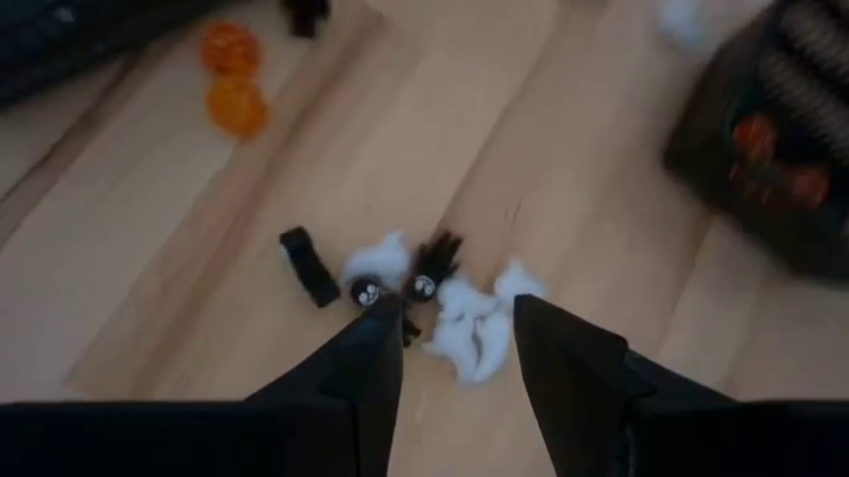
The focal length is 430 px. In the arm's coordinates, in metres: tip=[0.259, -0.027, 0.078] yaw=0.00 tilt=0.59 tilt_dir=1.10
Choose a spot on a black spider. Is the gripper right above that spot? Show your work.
Black spider: pixel (435, 255)
Spot straight below the gripper: (395, 316)
Error right in the picture ~ 0.016 m
Error up in the picture ~ 0.027 m
Picture right, in the arm's axes = (cos(yaw), sin(yaw)) = (cos(0.00), sin(0.00)) = (1.000, 0.000)
Picture up, in the arm's axes = (-sin(yaw), cos(yaw)) = (0.000, 1.000)
Move = error right * picture right + error up * picture up = 0.016 * (1.000, 0.000) + 0.027 * (0.000, 1.000) = (0.016, 0.027) m
New position = tip + move = (0.259, -0.027) + (0.016, 0.027) = (0.275, 0.000) m
Distance to move = sqrt(0.016**2 + 0.027**2) = 0.031 m
Lined up (within 0.02 m)? 0.031 >= 0.02, so no
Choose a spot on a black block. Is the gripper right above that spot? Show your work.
Black block: pixel (309, 265)
Spot straight below the gripper: (395, 316)
Error right in the picture ~ -0.038 m
Error up in the picture ~ 0.021 m
Picture right, in the arm's axes = (cos(yaw), sin(yaw)) = (cos(0.00), sin(0.00)) = (1.000, 0.000)
Picture up, in the arm's axes = (-sin(yaw), cos(yaw)) = (0.000, 1.000)
Move = error right * picture right + error up * picture up = -0.038 * (1.000, 0.000) + 0.021 * (0.000, 1.000) = (-0.038, 0.021) m
New position = tip + move = (0.259, -0.027) + (-0.038, 0.021) = (0.221, -0.006) m
Distance to move = sqrt((-0.038)**2 + 0.021**2) = 0.043 m
Lined up (within 0.02 m)? 0.043 >= 0.02, so no
